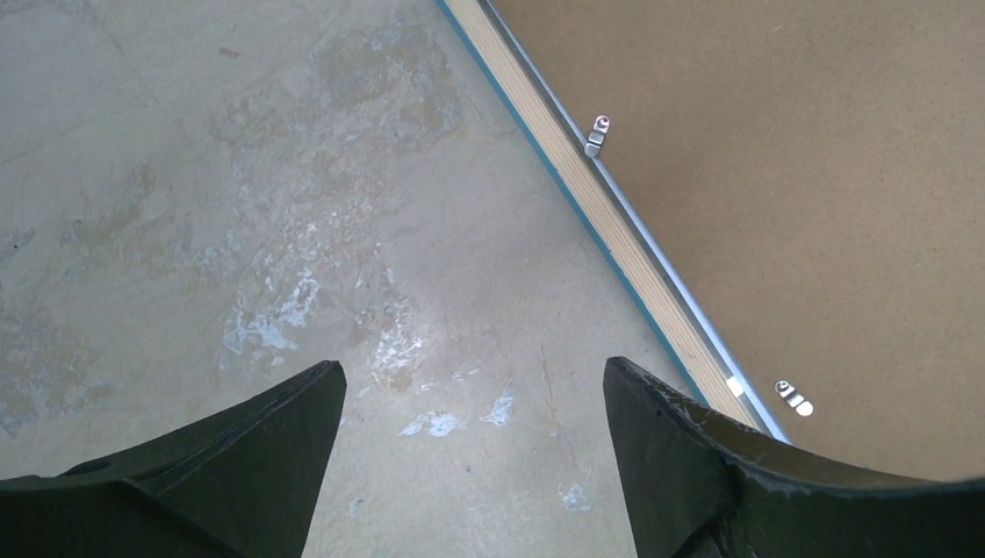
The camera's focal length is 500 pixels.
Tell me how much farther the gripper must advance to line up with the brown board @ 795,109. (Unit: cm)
18.5 centimetres.
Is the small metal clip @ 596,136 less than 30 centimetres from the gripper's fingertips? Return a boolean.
True
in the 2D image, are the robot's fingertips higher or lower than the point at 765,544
Higher.
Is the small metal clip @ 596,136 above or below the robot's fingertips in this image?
Above.
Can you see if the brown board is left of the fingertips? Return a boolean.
False
